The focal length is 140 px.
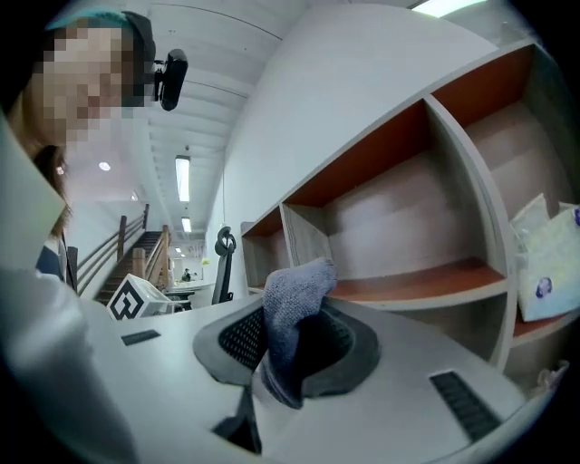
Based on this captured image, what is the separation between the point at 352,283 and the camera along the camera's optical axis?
27.1 cm

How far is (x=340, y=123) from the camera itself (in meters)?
0.308

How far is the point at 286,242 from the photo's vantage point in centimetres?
28.9

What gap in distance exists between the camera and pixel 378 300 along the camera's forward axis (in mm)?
142

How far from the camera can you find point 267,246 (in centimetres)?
59.3

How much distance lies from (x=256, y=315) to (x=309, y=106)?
0.598 meters

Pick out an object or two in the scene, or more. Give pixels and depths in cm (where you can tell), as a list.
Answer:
- cloth [294,299]: 7.6 cm
- soft tissue pack [546,263]

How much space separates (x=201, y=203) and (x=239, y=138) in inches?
86.01

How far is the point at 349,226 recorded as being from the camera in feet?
1.034

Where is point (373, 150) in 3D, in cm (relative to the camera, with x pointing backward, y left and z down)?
(-17.8, -12.9, -12.1)

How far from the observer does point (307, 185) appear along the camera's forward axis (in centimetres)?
25.4

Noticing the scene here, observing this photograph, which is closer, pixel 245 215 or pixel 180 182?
pixel 245 215

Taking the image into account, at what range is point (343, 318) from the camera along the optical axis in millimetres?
66

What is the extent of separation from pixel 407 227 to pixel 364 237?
3.65 inches

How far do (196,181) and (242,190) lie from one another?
1.788 metres

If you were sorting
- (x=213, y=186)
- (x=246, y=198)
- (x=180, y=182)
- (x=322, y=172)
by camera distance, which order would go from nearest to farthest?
(x=322, y=172) → (x=246, y=198) → (x=180, y=182) → (x=213, y=186)

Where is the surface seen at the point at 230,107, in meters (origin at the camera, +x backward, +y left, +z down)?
(-1.103, 0.645, -1.287)

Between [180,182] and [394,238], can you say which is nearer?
[394,238]
